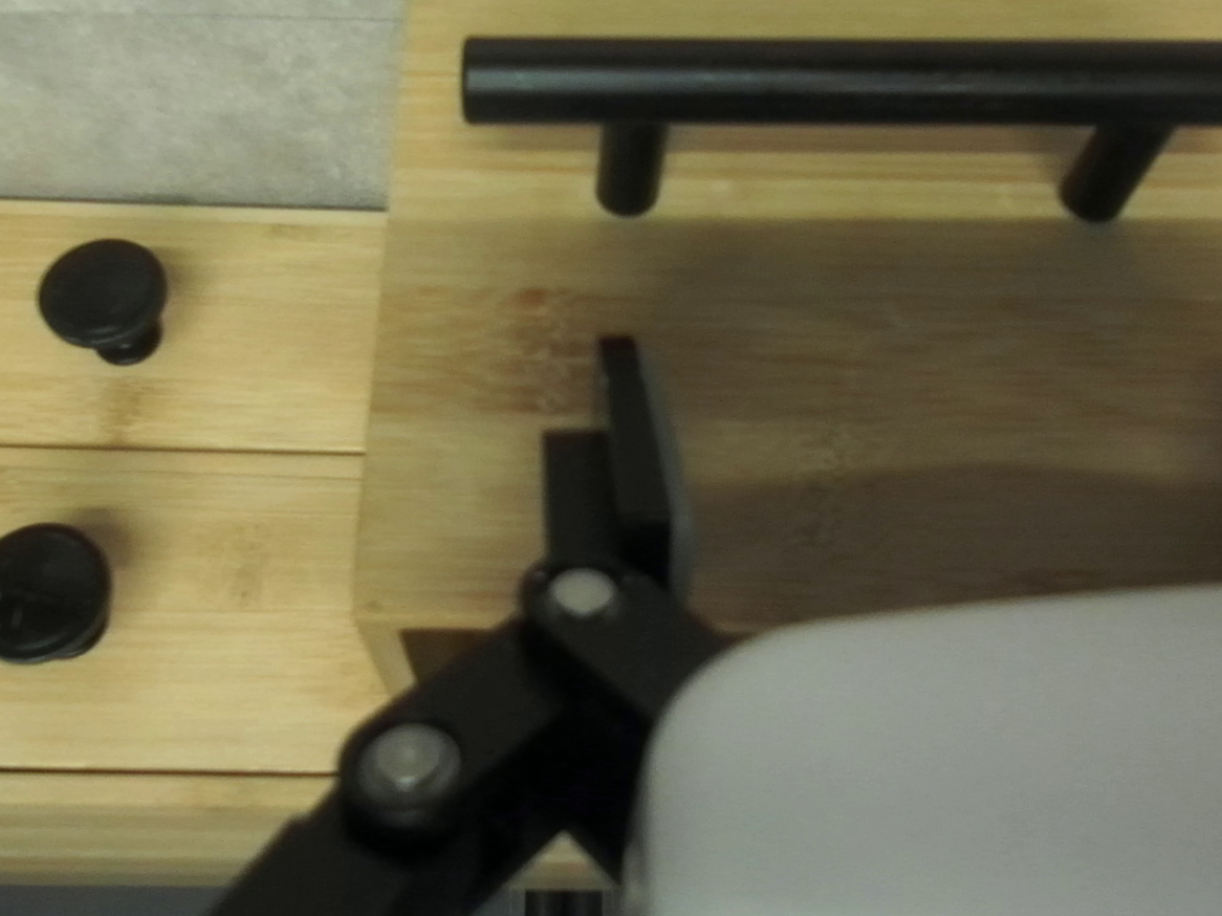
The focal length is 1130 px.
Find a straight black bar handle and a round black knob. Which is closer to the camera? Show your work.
Straight black bar handle: at (1134, 88), depth ≈ 15.3 cm
Round black knob: at (107, 277), depth ≈ 28.0 cm
Comparison: 15.3 < 28.0
Answer: straight black bar handle
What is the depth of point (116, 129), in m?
0.298
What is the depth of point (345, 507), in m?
0.274
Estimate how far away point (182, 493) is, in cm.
27.4
